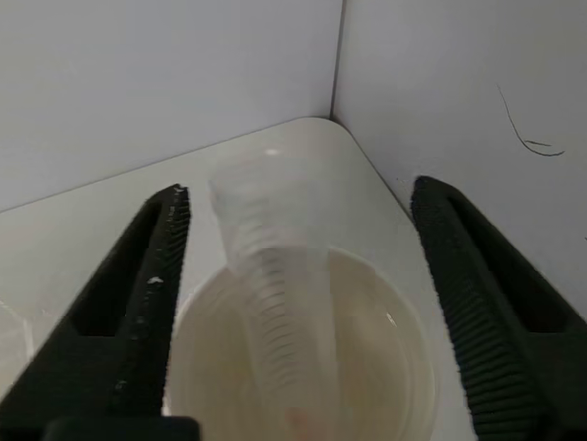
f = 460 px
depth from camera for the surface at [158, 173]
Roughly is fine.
29cm
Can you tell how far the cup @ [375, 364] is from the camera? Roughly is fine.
15cm
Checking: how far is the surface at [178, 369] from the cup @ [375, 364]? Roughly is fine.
6cm
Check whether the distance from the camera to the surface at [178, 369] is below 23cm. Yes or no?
yes
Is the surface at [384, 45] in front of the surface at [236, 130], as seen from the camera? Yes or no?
yes
